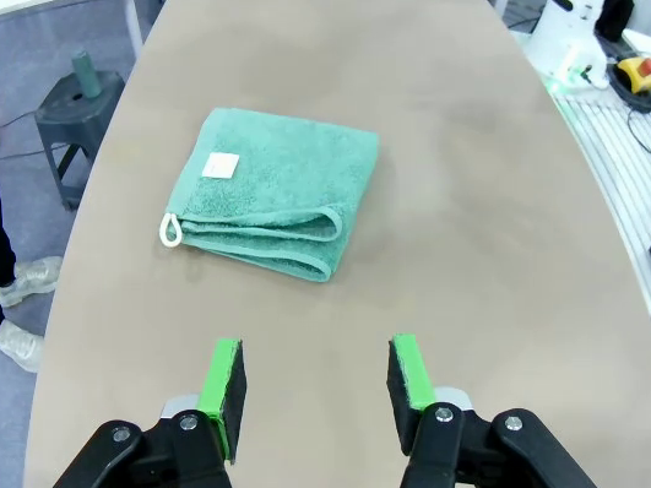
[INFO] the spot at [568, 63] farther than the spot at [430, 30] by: 5.2 in
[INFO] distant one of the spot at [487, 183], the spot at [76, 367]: the spot at [487, 183]
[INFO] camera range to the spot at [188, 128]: 19.2 in
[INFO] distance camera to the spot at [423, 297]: 15.1 in
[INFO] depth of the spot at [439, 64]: 23.1 in
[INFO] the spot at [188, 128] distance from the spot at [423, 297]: 12.7 in
